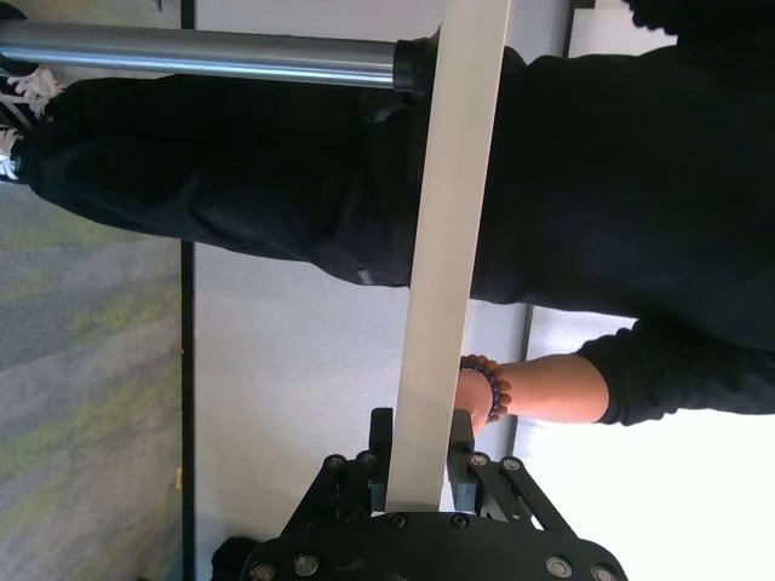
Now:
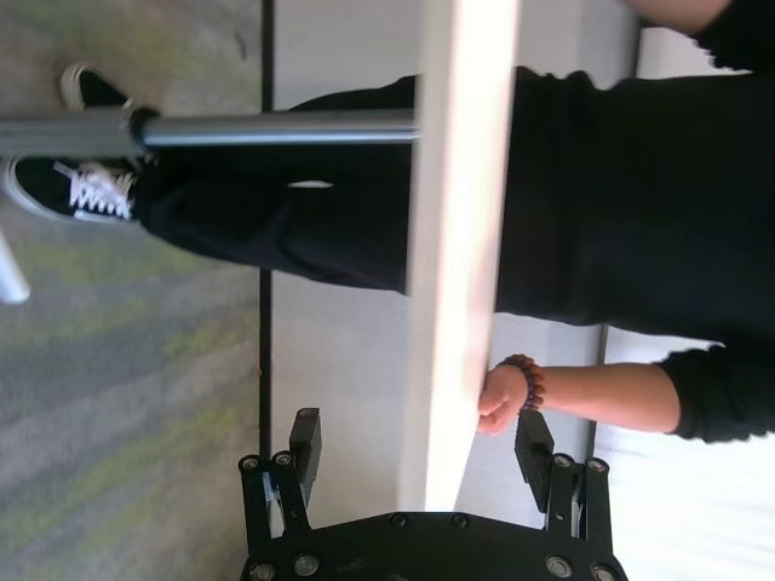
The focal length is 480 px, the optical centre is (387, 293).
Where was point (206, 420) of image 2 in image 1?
[120, 402]
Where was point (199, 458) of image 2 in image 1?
[112, 442]
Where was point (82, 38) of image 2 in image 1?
out of view
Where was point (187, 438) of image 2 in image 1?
[97, 422]
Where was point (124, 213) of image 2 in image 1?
[8, 173]
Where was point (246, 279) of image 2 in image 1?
[165, 252]
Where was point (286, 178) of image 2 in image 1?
[197, 142]
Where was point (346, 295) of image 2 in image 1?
[273, 271]
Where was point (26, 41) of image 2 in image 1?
out of view
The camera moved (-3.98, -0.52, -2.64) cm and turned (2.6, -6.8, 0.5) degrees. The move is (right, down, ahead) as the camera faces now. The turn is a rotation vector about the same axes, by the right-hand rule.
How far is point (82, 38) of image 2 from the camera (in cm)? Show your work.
In image 1: out of view, so can't triangulate
Depth ≈ 87.6 cm
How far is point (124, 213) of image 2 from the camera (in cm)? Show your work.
In image 1: (8, 173)
Lens distortion: small
With the camera's turn undone = (8, 173) rotated by (-2.6, 6.8, -0.5) degrees = (95, 207)
Shift in x = 95 - 124 = -29 px
Pixels from centre = 95 - 387 = -292 px
Depth = (focal length × move right - pixels from centre × move ahead) / shift = (480 × (-3.98) - (-292) × (-2.64)) / (-29) = (-1910.4 - 770.88) / (-29) = -2681.28 / (-29) = 92.5 cm
